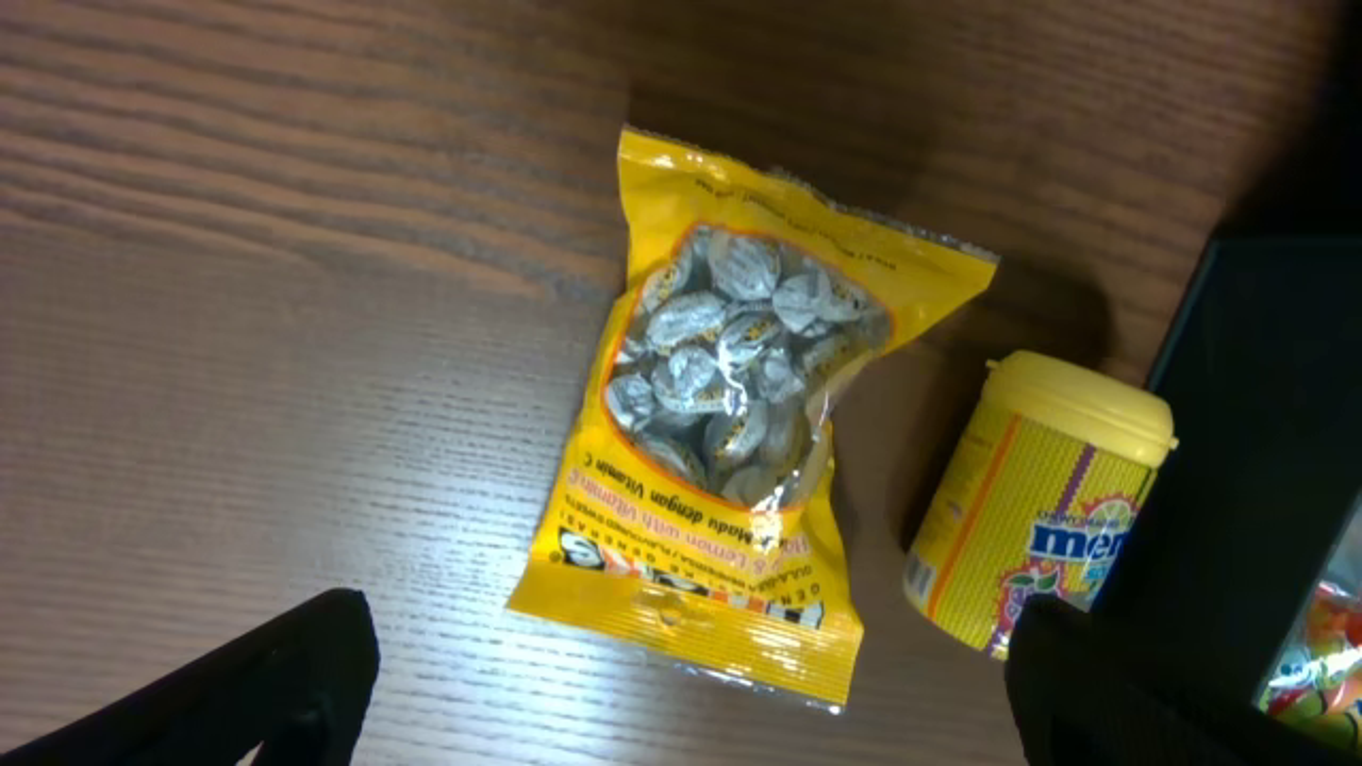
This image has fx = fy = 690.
Prompt: Please tell me the depth of the container near (1067, 443) as seen from the camera. (Unit: centimetres)
Response: 20.3

Prompt: longest dimension the container near (1067, 443)
(Unit: centimetres)
Response: 9.2

